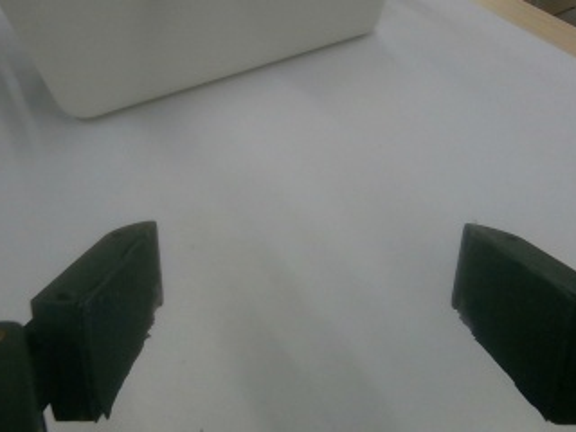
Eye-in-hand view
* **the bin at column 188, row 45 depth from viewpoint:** 25.0 cm
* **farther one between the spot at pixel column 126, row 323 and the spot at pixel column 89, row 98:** the spot at pixel column 89, row 98
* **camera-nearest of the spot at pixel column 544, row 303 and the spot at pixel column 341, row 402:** the spot at pixel column 544, row 303
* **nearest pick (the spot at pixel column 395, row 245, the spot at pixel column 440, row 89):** the spot at pixel column 395, row 245
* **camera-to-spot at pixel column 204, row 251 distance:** 20.6 cm
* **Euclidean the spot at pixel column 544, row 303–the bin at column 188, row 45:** 24.4 cm
